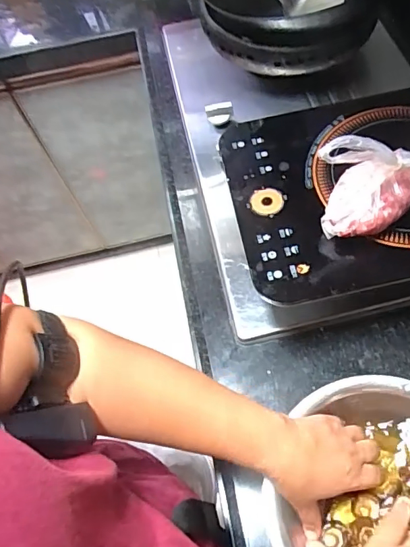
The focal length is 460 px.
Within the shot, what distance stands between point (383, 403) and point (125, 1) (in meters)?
1.200

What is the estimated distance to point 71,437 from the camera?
34.9 centimetres

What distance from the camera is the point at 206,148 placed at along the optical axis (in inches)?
63.62

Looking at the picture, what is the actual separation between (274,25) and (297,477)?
0.620 metres

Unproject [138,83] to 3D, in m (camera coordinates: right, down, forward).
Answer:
(-0.147, -0.435, 1.110)

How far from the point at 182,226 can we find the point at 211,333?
187 millimetres

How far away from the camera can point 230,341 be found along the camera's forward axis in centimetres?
59.5

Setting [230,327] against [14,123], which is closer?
[230,327]

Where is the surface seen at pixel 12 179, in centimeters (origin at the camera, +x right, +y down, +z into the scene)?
(-50.7, -25.0, 131.8)

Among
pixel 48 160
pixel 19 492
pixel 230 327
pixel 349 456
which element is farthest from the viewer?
pixel 48 160

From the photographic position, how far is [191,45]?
1267 mm

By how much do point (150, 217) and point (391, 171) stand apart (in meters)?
1.067

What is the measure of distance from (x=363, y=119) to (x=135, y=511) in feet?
1.776

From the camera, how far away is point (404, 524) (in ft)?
1.344

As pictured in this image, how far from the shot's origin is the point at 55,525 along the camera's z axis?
0.234 metres

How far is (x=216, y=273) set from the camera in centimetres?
66.3

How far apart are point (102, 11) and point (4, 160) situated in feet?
1.619

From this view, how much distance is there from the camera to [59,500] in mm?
247

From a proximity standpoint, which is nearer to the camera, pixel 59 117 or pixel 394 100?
pixel 394 100

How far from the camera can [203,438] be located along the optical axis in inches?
15.17

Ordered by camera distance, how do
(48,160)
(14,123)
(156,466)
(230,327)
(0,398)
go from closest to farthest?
(0,398) < (156,466) < (230,327) < (14,123) < (48,160)

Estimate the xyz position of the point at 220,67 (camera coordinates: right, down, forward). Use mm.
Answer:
(50, -578, 1334)

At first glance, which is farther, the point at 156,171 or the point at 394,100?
the point at 156,171
